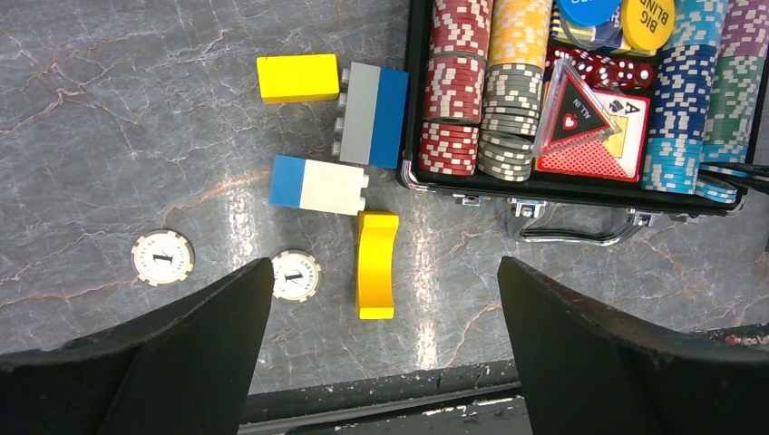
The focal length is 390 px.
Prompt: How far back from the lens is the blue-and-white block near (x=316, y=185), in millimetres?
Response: 253

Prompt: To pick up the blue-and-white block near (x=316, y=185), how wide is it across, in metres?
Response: 0.030

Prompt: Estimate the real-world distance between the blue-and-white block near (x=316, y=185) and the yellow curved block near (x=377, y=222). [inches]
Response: 2.0

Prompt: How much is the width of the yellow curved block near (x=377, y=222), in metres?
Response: 0.025

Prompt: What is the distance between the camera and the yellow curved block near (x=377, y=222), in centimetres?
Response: 27.3

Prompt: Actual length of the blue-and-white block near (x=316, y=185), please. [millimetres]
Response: 56

